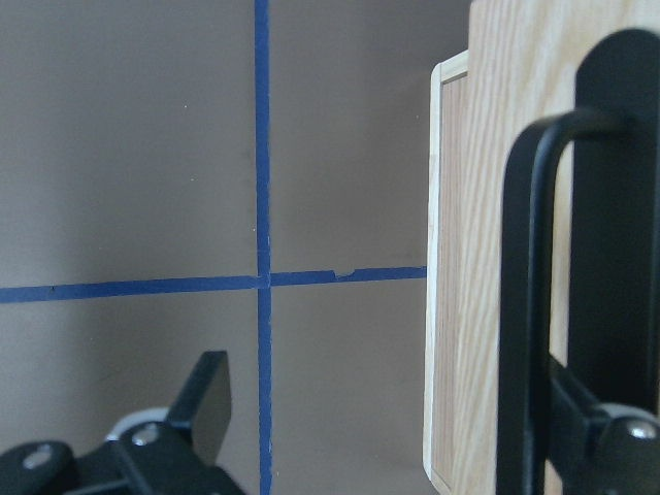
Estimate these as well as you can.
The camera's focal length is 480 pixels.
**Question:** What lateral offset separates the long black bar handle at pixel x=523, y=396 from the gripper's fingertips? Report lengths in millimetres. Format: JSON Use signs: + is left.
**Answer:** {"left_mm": -39}

